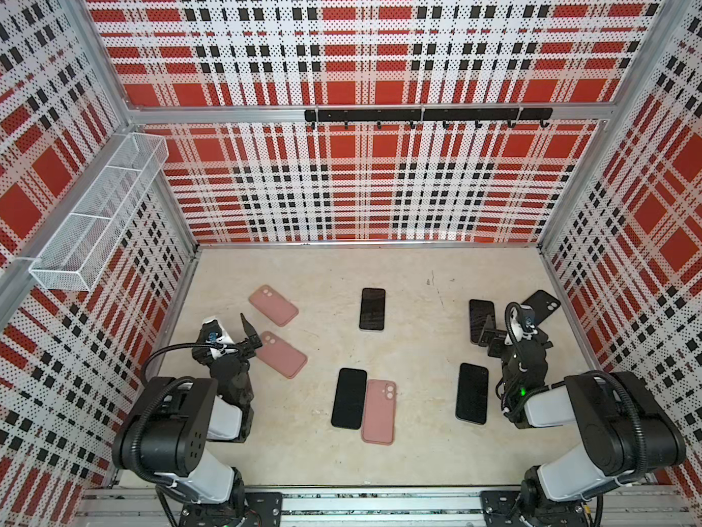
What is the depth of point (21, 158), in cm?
64.0
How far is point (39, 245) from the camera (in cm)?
64.7
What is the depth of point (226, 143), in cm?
99.7
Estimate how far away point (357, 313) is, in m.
1.057
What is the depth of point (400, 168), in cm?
107.7
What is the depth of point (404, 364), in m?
0.958
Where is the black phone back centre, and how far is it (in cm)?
(372, 304), 107.7 cm
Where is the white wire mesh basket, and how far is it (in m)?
(82, 248), 0.711 m
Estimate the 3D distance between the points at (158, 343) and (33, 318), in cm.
41.6
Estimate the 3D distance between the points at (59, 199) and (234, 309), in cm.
48.3
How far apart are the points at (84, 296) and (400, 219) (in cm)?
88.2
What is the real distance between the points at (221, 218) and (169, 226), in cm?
15.7
